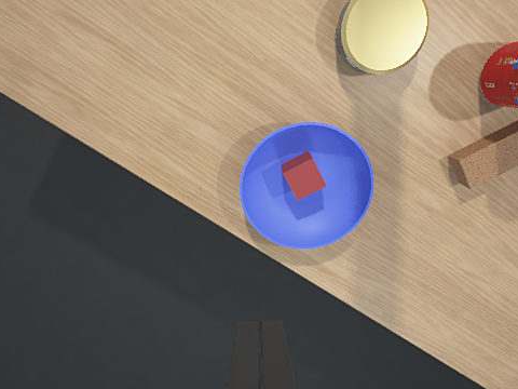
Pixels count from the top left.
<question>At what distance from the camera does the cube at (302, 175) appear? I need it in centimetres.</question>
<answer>37.9</answer>
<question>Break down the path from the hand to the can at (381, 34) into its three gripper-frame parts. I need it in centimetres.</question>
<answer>right: 12.1, then up: 13.1, then forward: 27.8</answer>
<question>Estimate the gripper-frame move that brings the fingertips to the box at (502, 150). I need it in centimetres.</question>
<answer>right: 27.2, then up: 1.4, then forward: 29.1</answer>
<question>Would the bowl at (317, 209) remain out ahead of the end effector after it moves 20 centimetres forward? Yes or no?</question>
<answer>yes</answer>
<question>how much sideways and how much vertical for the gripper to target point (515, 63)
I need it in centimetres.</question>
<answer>right: 24.5, then up: 10.3</answer>
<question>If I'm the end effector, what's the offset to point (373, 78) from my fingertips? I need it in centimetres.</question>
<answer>right: 13.0, then up: 9.1, then forward: 31.4</answer>
